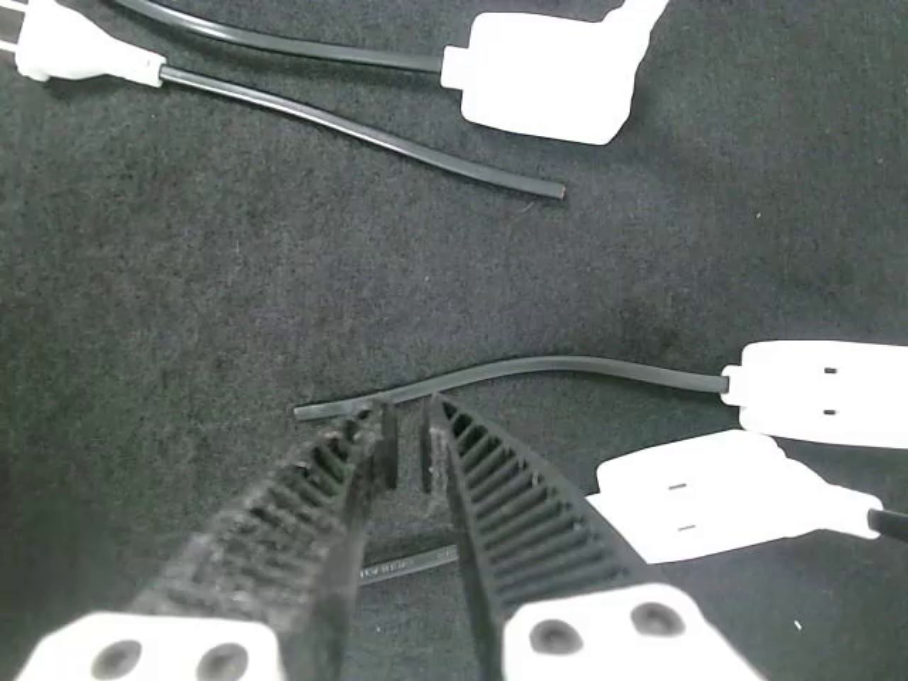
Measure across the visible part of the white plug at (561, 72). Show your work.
Real size ≈ 5.7 cm
Endpoints: (441, 72), (636, 72)
Size in pixels = 636 - 441 = 195 px
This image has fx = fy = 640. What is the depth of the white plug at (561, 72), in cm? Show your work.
Depth = focal length · real size / size in pixels = 640 · 5.7 / 195 = 18.7 cm
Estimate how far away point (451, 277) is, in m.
0.199
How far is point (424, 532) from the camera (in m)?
0.193
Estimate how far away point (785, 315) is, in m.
0.198
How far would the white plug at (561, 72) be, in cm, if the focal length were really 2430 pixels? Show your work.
Depth = focal length · real size / size in pixels = 2430 · 5.7 / 195 = 71.0 cm
